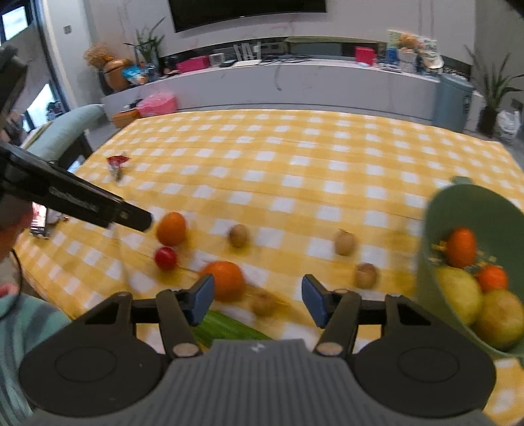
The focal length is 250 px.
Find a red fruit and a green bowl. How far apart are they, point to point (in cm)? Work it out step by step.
Red fruit: at (164, 256), depth ≈ 26.7 cm
Green bowl: at (466, 204), depth ≈ 20.7 cm
Offset in the image plane ≈ 35.3 cm
Depth offset = 26.7 − 20.7 = 6.0 cm
Straight-line distance = √(offset in the image plane² + depth offset²) = √(35.3² + 6.0²) = 35.8 cm
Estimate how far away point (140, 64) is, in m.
1.80
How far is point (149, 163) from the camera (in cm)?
46.9
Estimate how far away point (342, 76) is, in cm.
136.0
